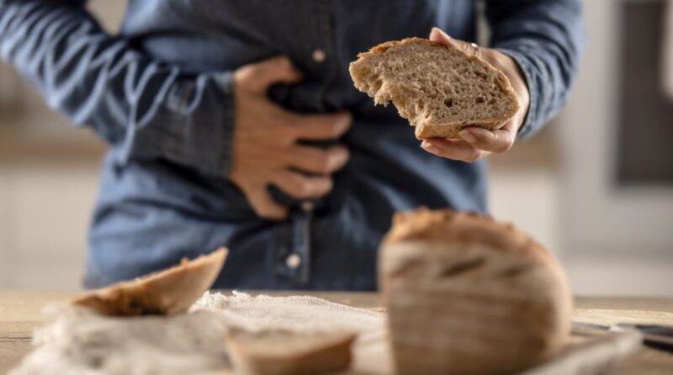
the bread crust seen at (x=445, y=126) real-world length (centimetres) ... 13.0
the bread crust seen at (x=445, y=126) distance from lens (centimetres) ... 110.9
